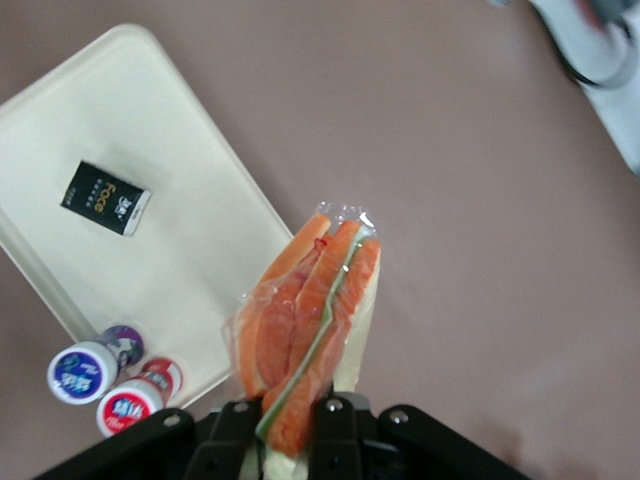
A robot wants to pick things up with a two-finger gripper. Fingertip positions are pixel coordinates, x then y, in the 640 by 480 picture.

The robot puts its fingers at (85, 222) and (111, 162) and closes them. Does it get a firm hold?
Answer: Yes

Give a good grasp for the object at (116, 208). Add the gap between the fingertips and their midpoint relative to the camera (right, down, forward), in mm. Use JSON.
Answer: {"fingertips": [[98, 229], [126, 168]], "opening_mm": 75, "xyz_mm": [-233, -45, 420]}

